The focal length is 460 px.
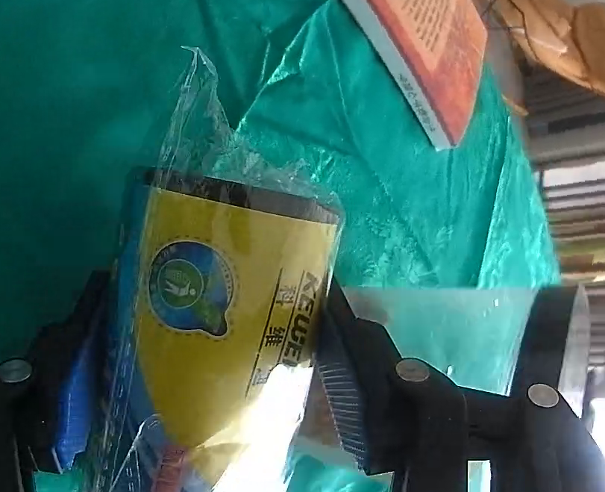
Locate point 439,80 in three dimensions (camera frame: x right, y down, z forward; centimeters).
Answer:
(9.1, -10.1, 27.4)

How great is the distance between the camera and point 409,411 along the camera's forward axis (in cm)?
7.8

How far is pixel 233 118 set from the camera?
17.8 centimetres

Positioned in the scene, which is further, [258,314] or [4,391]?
[258,314]

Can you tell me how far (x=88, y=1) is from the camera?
0.131 metres

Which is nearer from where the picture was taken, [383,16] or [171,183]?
[171,183]

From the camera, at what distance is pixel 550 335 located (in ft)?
0.391

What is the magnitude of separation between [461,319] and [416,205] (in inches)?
5.98

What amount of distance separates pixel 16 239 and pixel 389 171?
0.658 feet

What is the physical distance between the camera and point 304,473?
212 mm

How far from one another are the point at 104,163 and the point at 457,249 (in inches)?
10.35

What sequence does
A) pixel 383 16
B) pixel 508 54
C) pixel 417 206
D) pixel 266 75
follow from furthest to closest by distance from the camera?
1. pixel 508 54
2. pixel 417 206
3. pixel 383 16
4. pixel 266 75

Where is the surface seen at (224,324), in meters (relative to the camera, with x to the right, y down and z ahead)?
(-0.015, 0.016, 0.089)

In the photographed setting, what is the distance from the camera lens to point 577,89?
2064 millimetres

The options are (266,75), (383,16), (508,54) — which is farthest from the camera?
(508,54)

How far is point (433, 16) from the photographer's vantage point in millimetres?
274

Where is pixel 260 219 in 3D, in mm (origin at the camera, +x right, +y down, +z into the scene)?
(-8, -5, 90)

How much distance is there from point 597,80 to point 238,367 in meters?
2.128

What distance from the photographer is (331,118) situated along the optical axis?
223 mm

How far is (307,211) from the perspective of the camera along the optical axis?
96mm

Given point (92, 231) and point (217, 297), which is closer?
point (217, 297)

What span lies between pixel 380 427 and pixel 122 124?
0.124 meters

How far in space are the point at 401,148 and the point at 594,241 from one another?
2073 mm
